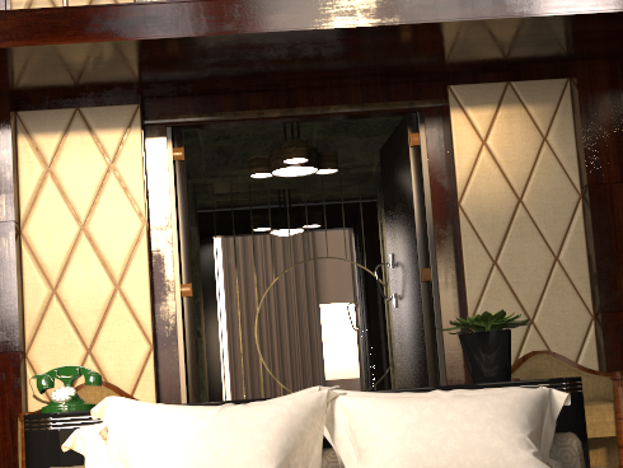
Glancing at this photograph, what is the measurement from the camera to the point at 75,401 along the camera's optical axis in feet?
10.1

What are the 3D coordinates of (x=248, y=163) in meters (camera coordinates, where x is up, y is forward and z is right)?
(0.44, 7.06, -0.39)

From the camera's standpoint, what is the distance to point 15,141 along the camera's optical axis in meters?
5.40

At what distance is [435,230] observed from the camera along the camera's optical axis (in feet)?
18.2

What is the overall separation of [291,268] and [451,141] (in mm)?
2057

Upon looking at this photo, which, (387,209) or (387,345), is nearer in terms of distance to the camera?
(387,209)

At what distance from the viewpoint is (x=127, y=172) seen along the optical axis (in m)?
5.39

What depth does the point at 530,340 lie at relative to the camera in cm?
534

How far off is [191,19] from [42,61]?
0.70m

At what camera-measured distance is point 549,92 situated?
5.54m

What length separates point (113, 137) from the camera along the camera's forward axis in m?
5.41

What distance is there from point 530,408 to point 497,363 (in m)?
0.72

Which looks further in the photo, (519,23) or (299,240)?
(299,240)

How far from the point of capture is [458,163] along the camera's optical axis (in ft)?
17.9

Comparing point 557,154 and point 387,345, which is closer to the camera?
point 557,154

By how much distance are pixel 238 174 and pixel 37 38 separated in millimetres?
2561

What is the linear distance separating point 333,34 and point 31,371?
6.83ft

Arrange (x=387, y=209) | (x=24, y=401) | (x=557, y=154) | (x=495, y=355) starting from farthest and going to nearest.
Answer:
(x=387, y=209) > (x=557, y=154) > (x=24, y=401) > (x=495, y=355)

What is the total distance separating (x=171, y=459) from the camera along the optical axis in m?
2.30

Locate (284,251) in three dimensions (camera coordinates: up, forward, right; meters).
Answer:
(-0.11, 7.30, -0.18)

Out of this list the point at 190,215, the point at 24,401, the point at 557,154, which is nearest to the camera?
the point at 24,401

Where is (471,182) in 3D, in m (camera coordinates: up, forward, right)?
(0.25, 5.45, 0.77)

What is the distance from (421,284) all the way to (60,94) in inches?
77.6
